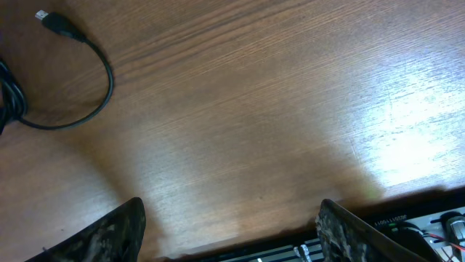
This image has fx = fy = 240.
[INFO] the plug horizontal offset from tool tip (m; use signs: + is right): -0.210
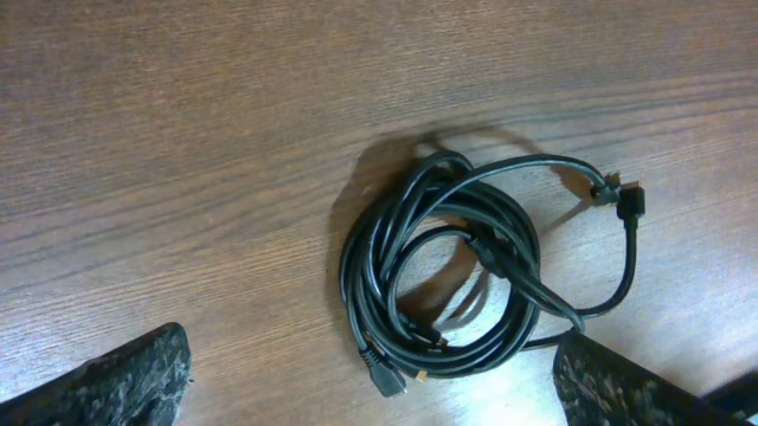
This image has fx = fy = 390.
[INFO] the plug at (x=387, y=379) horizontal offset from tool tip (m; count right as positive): +0.005
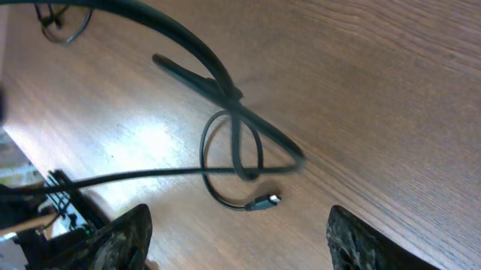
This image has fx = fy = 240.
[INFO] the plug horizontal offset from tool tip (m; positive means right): +0.033
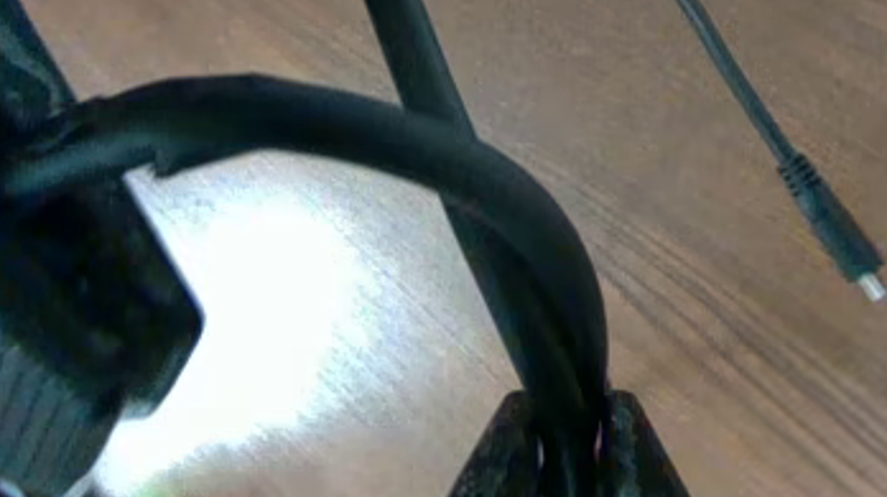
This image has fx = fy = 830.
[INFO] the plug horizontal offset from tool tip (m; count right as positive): +0.109
